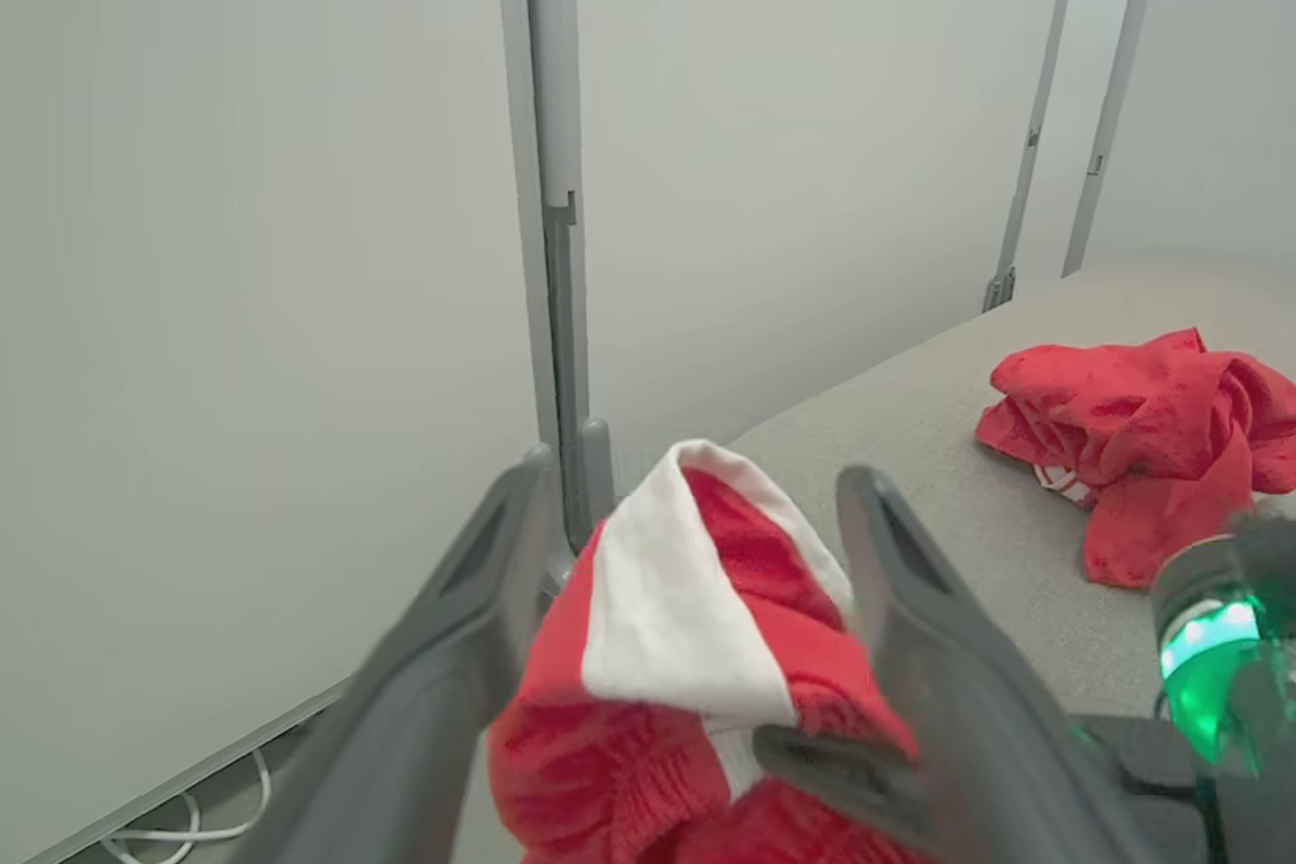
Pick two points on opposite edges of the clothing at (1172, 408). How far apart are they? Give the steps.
Real size ≈ 14.7 cm
Endpoints: (1050, 489), (1250, 357)
Apparent size = √((1250 − 1050)² + (489 − 357)²) = 240 px
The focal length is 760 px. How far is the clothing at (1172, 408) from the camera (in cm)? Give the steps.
Distance = focal length × real size / apparent size = 760 × 14.7 / 240 = 46.5 cm
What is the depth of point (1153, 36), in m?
1.255
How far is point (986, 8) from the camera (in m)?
1.193
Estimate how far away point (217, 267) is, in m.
0.542
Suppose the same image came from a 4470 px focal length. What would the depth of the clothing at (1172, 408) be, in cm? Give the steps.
Distance = focal length × real size / apparent size = 4470 × 14.7 / 240 = 273.8 cm
